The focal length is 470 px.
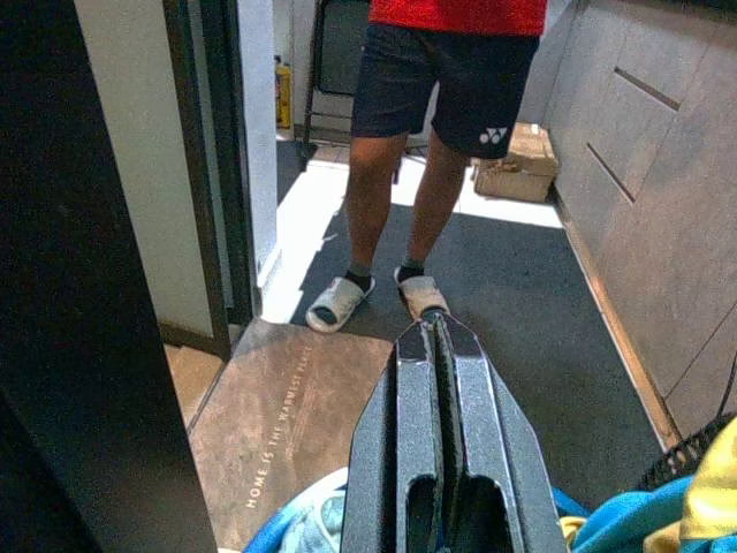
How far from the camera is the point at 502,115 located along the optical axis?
972 mm

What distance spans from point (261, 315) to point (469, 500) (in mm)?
1139

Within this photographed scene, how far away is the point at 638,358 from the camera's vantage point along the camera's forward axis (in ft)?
3.59

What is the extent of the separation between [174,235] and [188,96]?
28.4cm

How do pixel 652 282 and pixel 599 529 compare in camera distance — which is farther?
pixel 652 282

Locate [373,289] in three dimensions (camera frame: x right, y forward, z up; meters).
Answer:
(0.006, 1.286, -0.040)

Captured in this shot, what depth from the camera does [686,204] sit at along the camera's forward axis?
99.5cm

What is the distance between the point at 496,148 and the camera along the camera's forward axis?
1012 mm

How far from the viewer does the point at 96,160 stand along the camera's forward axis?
18.6 cm

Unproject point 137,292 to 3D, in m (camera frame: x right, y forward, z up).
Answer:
(-0.114, 0.228, -0.008)

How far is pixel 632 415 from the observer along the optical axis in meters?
1.02

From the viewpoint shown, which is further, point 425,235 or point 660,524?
point 425,235

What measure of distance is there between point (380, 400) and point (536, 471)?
1.10 inches

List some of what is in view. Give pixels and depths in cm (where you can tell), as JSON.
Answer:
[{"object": "person", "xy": [443, 138], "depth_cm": 102.1}, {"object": "dark mat", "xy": [507, 300]}, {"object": "dark-framed doorway", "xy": [213, 173], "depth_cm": 90.7}]

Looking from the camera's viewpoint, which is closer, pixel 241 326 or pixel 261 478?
pixel 261 478

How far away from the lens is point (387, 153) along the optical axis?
0.96 meters

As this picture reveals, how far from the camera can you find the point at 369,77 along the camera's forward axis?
2.973 feet

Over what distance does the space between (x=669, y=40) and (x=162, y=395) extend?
1.40 m
